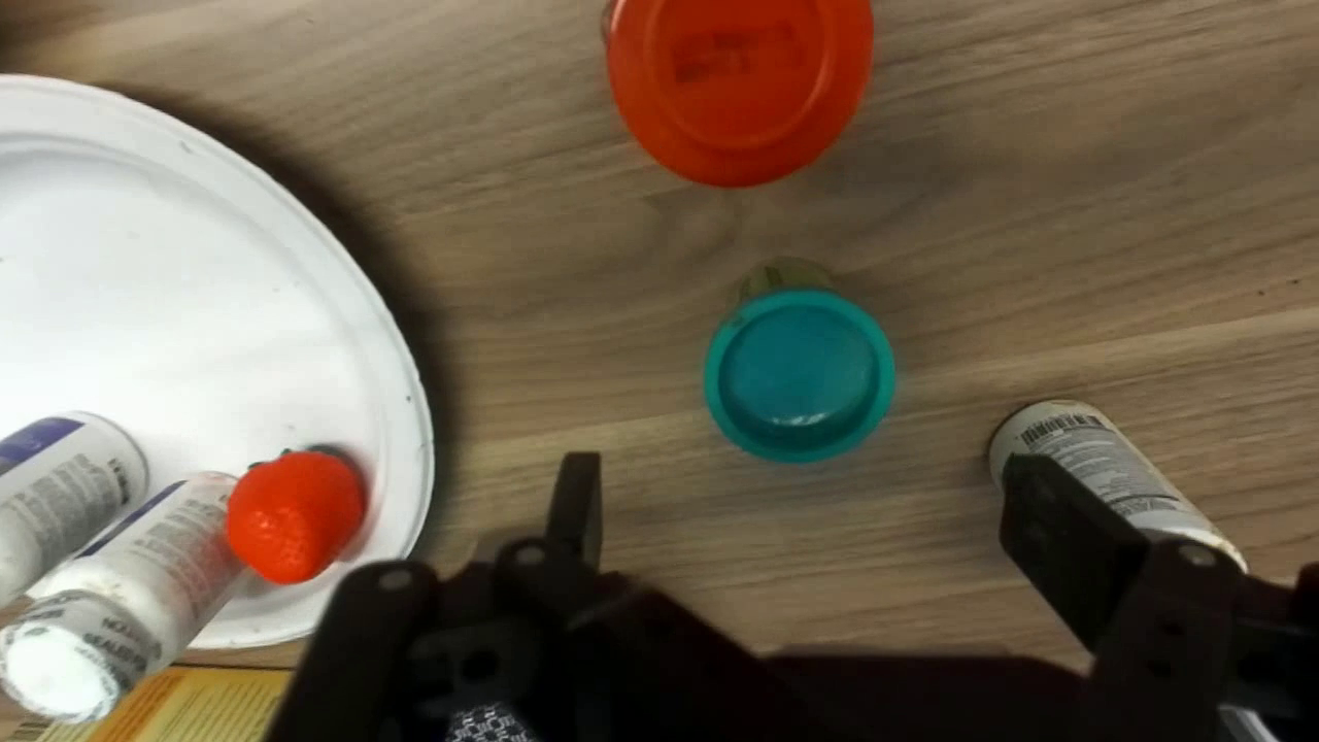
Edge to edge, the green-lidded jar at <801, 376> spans 5.1 cm.
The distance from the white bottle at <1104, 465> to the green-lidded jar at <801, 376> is 9.3 cm.
